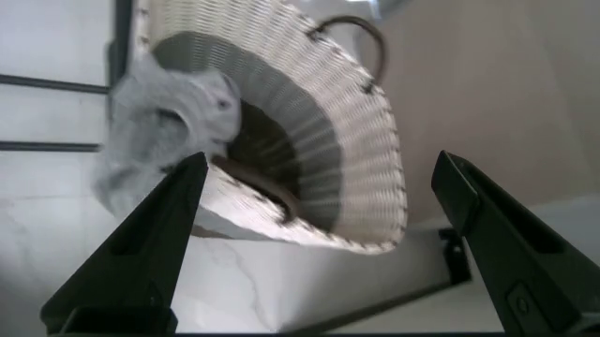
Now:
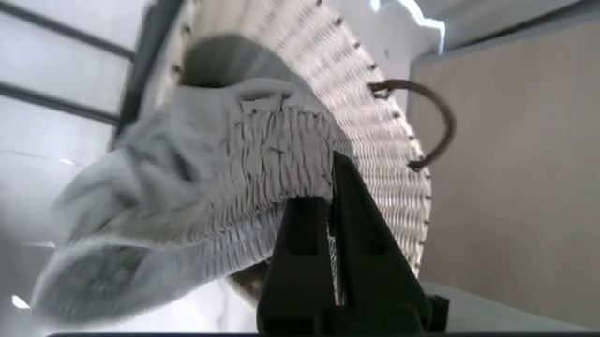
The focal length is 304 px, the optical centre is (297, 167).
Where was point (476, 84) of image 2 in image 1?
[415, 30]
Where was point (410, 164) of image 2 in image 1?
[363, 90]
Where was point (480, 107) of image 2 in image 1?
[424, 47]
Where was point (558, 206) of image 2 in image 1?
[517, 101]
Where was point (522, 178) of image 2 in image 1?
[480, 91]
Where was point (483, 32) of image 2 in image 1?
out of view
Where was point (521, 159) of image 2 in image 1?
[474, 75]
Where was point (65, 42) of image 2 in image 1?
[46, 94]
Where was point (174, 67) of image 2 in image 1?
[143, 40]
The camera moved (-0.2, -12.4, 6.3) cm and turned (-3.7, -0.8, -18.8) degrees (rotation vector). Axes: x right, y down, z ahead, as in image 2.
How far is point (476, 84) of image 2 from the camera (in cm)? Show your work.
Match in image 1: (415, 30)
Lens distortion: small
With the camera's turn undone = (415, 30) rotated by (3.7, 0.8, 18.8) degrees = (466, 53)
Disparity in y = 53 − 84 = -31 px
Pixels from centre = 53 − 167 = -114 px
Depth = (focal length × move down − pixels from centre × move ahead) / disparity = (304 × (-12.4) − (-114) × 6.3) / (-31) = (-3769.6 − (-718.2)) / (-31) = -3051.4 / (-31) = 98.4 cm
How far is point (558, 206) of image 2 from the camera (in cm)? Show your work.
Match in image 1: (517, 101)
Lens distortion: small
With the camera's turn undone = (517, 101) rotated by (3.7, 0.8, 18.8) degrees = (538, 157)
Disparity in y = 157 − 206 = -49 px
Pixels from centre = 157 − 167 = -10 px
Depth = (focal length × move down − pixels from centre × move ahead) / disparity = (304 × (-12.4) − (-10) × 6.3) / (-49) = (-3769.6 − (-63)) / (-49) = -3706.6 / (-49) = 75.6 cm
